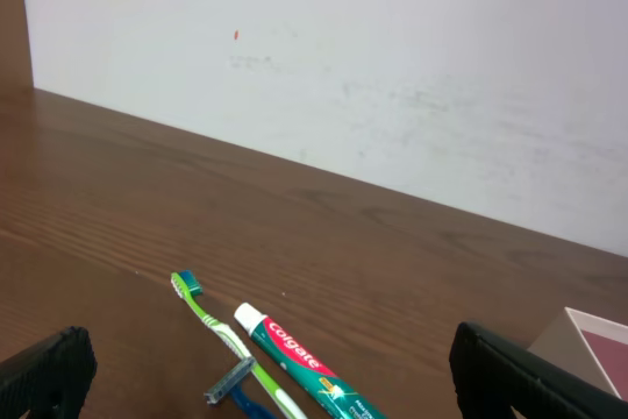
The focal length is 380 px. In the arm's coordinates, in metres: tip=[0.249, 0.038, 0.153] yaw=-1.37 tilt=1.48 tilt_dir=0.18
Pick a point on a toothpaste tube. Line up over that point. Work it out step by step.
Toothpaste tube: pixel (336, 399)
Spot straight below the gripper: below the picture
Gap right in the picture ~ 0.086 m
Gap up in the picture ~ 0.089 m
Picture right, in the arm's axes = (cos(yaw), sin(yaw)) = (cos(-1.37), sin(-1.37)) = (0.199, -0.980)
Picture up, in the arm's axes = (-sin(yaw), cos(yaw)) = (0.980, 0.199)
Move = gap right * picture right + gap up * picture up = 0.086 * (0.199, -0.980) + 0.089 * (0.980, 0.199) = (0.104, -0.067) m
Goal = tip + move = (0.249, 0.038) + (0.104, -0.067) = (0.353, -0.029) m
Length of the move = sqrt(0.104**2 + (-0.067)**2) = 0.124 m
Lined up to begin with (within 0.02 m)? 0.124 >= 0.02, so no
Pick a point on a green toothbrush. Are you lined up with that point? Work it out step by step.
Green toothbrush: pixel (184, 281)
Spot straight below the gripper: below the picture
Gap right in the picture ~ -0.034 m
Gap up in the picture ~ 0.187 m
Picture right, in the arm's axes = (cos(yaw), sin(yaw)) = (cos(-1.37), sin(-1.37)) = (0.199, -0.980)
Picture up, in the arm's axes = (-sin(yaw), cos(yaw)) = (0.980, 0.199)
Move = gap right * picture right + gap up * picture up = -0.034 * (0.199, -0.980) + 0.187 * (0.980, 0.199) = (0.176, 0.071) m
Goal = tip + move = (0.249, 0.038) + (0.176, 0.071) = (0.425, 0.109) m
Length of the move = sqrt(0.176**2 + 0.071**2) = 0.190 m
Lined up (within 0.02 m)? 0.190 >= 0.02, so no
